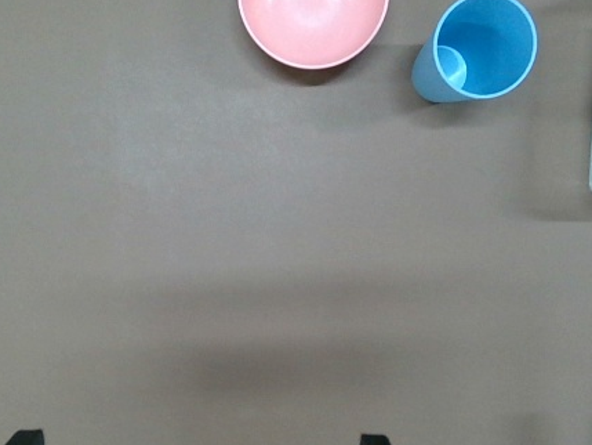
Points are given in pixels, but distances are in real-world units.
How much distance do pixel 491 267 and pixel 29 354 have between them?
497 mm

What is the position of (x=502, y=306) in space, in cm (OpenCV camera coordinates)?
(21.5, 8.8, 57.8)

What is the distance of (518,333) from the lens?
1.905 ft

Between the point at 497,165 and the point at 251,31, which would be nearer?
the point at 251,31

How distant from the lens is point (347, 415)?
570 millimetres

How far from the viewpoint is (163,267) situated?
21.47 inches

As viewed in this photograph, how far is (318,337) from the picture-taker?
0.563 meters

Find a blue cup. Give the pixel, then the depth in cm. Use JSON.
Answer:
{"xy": [474, 49], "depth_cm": 53.2}

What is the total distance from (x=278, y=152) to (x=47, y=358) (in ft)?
1.073

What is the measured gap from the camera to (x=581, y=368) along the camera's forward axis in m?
0.589

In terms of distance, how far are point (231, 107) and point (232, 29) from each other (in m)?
0.076

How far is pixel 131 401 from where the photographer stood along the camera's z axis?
21.64 inches

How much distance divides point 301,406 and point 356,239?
188 mm

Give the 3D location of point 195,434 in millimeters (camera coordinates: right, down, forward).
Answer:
(-109, 229, 557)

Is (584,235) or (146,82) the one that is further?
(584,235)

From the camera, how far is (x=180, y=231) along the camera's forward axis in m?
0.545

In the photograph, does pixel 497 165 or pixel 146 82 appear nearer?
pixel 146 82

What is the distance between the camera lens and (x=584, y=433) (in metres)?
0.593
